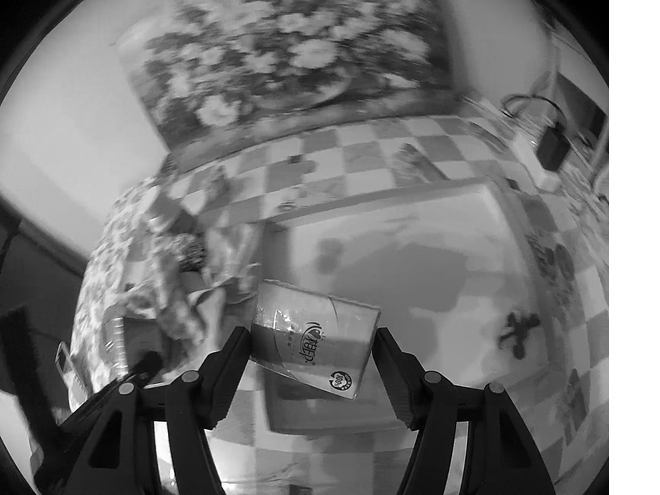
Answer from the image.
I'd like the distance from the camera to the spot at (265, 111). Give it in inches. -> roughly 13.6 in
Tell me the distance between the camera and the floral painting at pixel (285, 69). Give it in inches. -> roughly 11.1 in
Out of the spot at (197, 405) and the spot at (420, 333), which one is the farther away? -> the spot at (420, 333)
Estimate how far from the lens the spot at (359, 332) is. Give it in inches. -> roughly 3.8 in
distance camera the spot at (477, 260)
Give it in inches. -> roughly 8.1 in
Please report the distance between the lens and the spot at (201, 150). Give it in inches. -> roughly 16.0 in
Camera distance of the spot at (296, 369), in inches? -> roughly 4.1 in
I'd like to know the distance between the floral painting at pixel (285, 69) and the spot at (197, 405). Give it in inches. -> roughly 17.2 in
